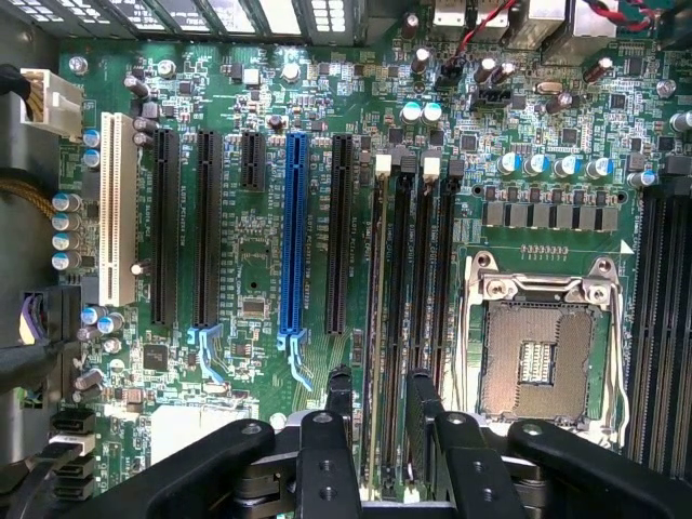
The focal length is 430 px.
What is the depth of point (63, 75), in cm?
19.7
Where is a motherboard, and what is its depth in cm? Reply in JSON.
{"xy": [249, 248], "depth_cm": 20.1}
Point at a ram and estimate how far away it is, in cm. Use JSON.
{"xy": [381, 324], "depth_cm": 19.9}
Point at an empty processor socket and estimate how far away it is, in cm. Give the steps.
Location: (536, 347)
Edge pixels: (486, 358), (586, 363)
Apparent size = sqrt((586 - 486)**2 + (363 - 358)**2) = 100 px
True size ~ 4.7 cm
Depth = focal length * true size / apparent size = 430 * 4.7 / 100 = 20.2 cm
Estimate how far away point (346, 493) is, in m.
0.076
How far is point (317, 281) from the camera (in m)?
0.200
